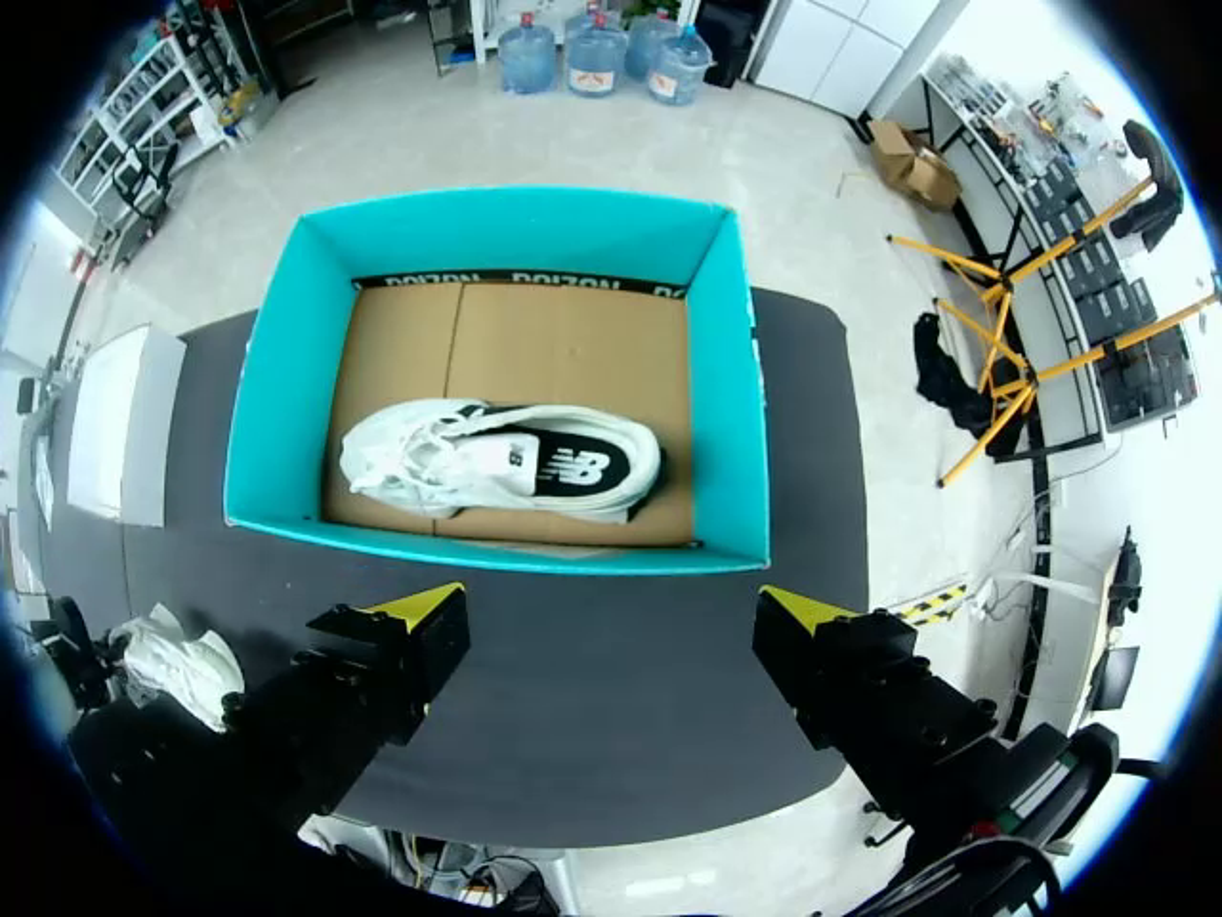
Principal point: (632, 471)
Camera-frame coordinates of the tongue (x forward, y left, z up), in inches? (11.6, 3.2, -0.2)
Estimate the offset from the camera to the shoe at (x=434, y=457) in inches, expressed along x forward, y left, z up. (11.7, 5.6, -0.2)
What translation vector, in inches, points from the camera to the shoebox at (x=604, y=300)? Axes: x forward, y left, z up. (16.4, 0.5, 6.4)
